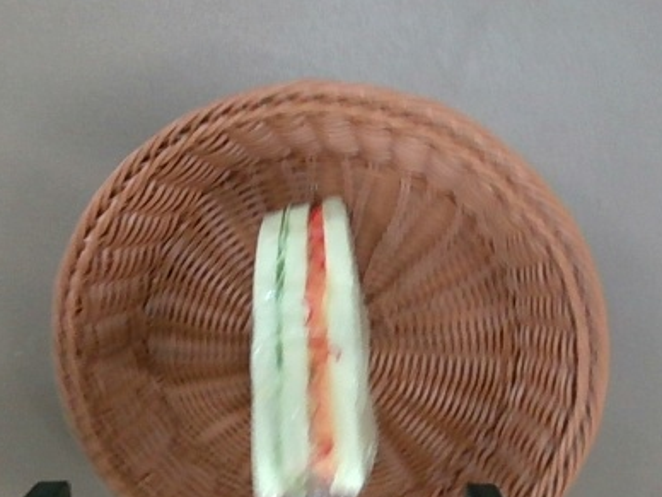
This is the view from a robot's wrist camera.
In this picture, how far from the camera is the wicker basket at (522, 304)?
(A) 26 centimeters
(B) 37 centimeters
B
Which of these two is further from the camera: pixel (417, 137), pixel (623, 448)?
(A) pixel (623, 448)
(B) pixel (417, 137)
A
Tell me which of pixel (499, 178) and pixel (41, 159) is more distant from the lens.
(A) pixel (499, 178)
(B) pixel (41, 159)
B
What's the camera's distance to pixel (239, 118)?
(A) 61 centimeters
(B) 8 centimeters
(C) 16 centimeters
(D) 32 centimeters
D
